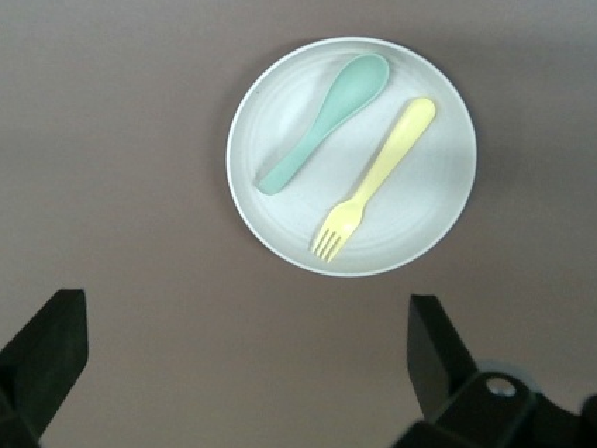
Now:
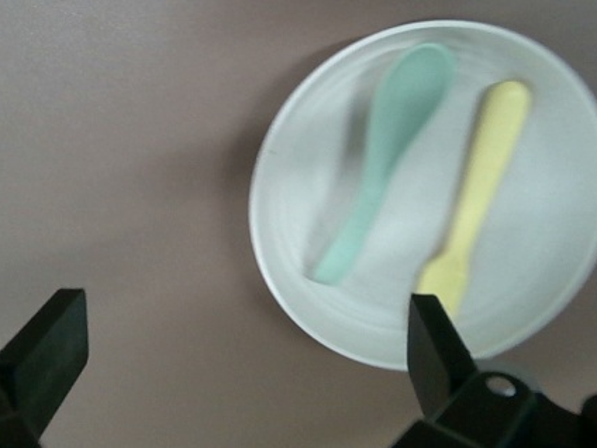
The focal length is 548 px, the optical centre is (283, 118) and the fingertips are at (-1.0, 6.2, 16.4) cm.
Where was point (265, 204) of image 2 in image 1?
[242, 125]
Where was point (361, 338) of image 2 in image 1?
[278, 238]
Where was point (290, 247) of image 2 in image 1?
[250, 161]
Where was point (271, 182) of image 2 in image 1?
[250, 112]
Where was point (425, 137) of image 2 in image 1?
[360, 116]
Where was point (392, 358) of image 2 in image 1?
[298, 260]
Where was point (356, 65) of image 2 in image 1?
[329, 55]
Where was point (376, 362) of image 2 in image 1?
[287, 258]
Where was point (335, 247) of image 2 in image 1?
[277, 169]
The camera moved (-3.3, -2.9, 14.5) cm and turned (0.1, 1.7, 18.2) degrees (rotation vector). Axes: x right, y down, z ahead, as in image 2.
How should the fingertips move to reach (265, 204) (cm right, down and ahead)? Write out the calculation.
In image 1: (242, 125)
Lens distortion: small
With the camera's turn undone = (242, 125) rotated by (-0.1, -1.7, -18.2) degrees = (230, 141)
Shift in y = 141 - 204 = -63 px
Pixels from centre = 141 - 118 = 23 px
Depth = (focal length × move down - pixels from centre × move ahead) / shift = (548 × (-2.9) - 23 × 14.5) / (-63) = (-1589.2 - 333.5) / (-63) = -1922.7 / (-63) = 30.5 cm
Right of the camera = (x - centre x) × depth / focal length = (265 - 283) × 30.5 / 548 = -1.0 cm
Down from the camera = (y - centre y) × depth / focal length = (204 - 118) × 30.5 / 548 = 4.8 cm
From the fingertips = (right, down, depth) - fingertips = (-1.0, 4.8, 30.5) - (-1.0, 6.2, 16.4) = (0.0, -1.4, 14.1) cm
Between the fingers? no
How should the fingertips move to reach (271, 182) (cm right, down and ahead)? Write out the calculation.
In image 1: (250, 112)
Lens distortion: small
With the camera's turn undone = (250, 112) rotated by (-0.1, -1.7, -18.2) degrees = (234, 126)
Shift in y = 126 - 182 = -56 px
Pixels from centre = 126 - 118 = 8 px
Depth = (focal length × move down - pixels from centre × move ahead) / shift = (548 × (-2.9) - 8 × 14.5) / (-56) = (-1589.2 - 116) / (-56) = -1705.2 / (-56) = 30.4 cm
Right of the camera = (x - centre x) × depth / focal length = (271 - 283) × 30.4 / 548 = -0.7 cm
Down from the camera = (y - centre y) × depth / focal length = (182 - 118) × 30.4 / 548 = 3.6 cm
From the fingertips = (right, down, depth) - fingertips = (-0.7, 3.6, 30.4) - (-1.0, 6.2, 16.4) = (0.3, -2.6, 14.0) cm
Between the fingers? no
